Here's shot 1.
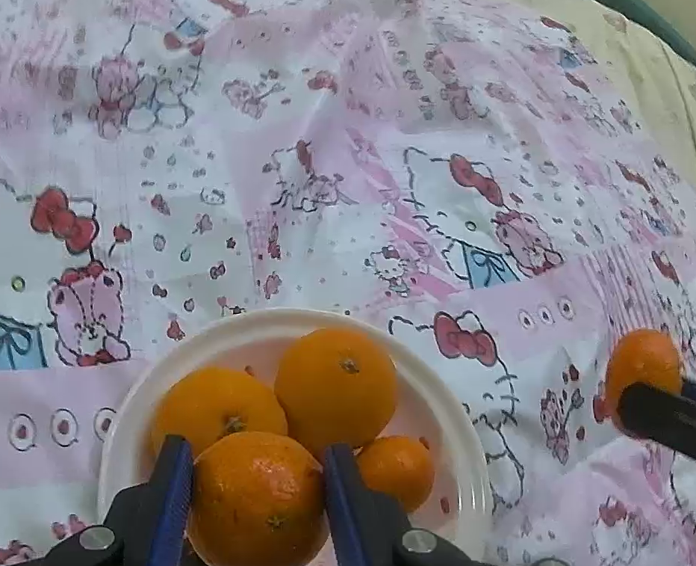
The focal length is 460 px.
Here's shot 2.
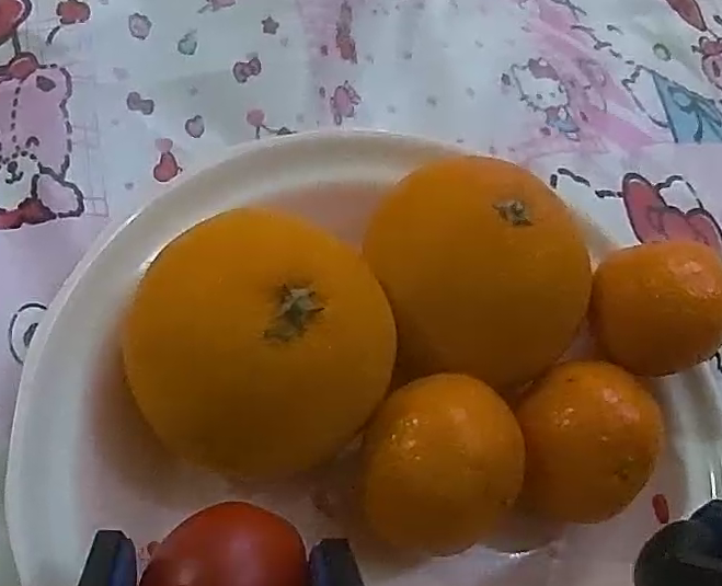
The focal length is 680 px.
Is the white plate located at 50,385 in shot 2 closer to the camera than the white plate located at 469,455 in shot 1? Yep
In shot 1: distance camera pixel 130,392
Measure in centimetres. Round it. 20 cm
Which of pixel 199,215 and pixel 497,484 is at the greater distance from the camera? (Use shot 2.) Pixel 199,215
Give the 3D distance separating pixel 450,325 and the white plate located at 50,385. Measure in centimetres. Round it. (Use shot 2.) 10 cm
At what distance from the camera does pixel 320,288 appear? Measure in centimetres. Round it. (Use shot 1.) 29 cm
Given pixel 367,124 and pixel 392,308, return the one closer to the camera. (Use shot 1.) Pixel 392,308
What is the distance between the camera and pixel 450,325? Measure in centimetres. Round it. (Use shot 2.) 16 cm
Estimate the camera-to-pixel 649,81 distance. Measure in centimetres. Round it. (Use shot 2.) 27 cm
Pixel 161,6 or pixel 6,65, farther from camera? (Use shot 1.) Pixel 161,6
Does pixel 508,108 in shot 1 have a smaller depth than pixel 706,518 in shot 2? Nope
